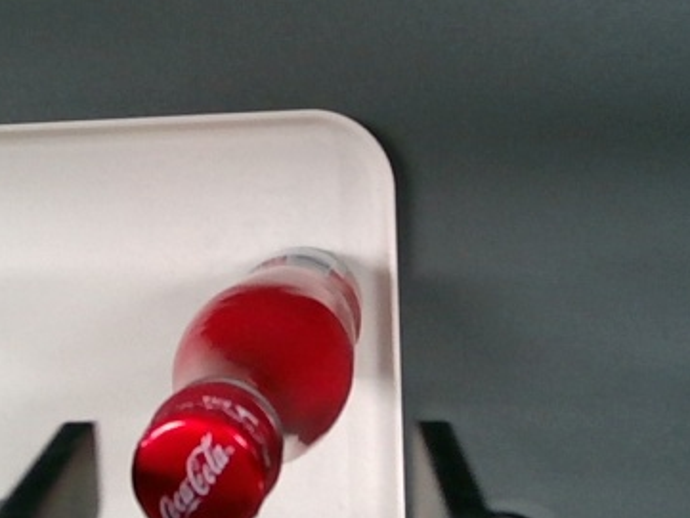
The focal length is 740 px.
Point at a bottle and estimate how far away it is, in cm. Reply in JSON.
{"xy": [266, 350], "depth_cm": 18.9}
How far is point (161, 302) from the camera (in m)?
0.332
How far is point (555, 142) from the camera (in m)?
0.317
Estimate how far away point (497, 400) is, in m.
0.320
